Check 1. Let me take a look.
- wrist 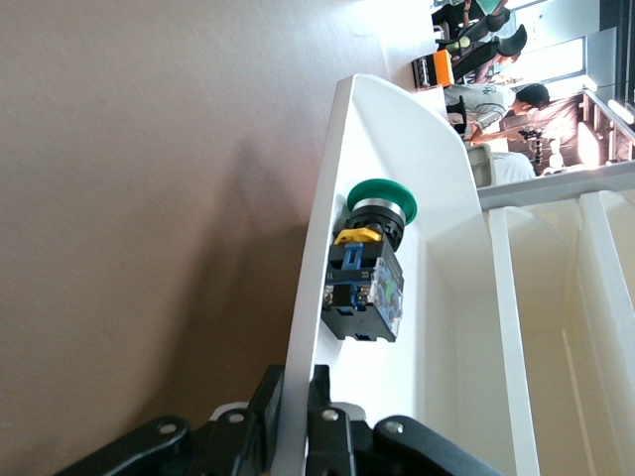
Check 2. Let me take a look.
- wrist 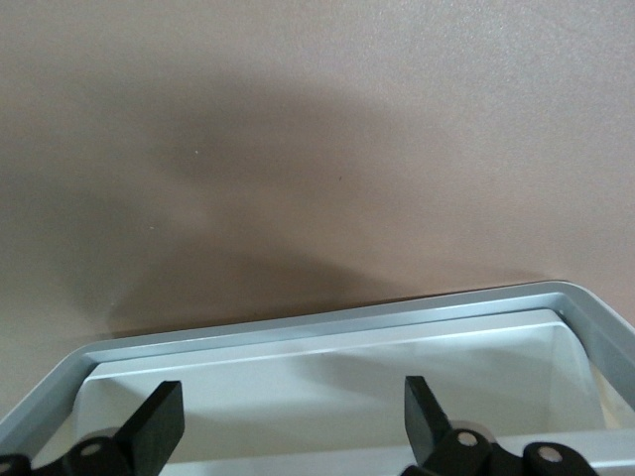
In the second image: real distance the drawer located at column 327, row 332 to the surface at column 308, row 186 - 75 mm
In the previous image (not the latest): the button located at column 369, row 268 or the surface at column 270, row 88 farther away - the surface at column 270, row 88
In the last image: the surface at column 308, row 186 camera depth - 182 mm
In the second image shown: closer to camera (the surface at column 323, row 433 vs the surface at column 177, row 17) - the surface at column 177, row 17
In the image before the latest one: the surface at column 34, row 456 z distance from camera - 135 mm
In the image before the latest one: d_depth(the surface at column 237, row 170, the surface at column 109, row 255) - 89 mm
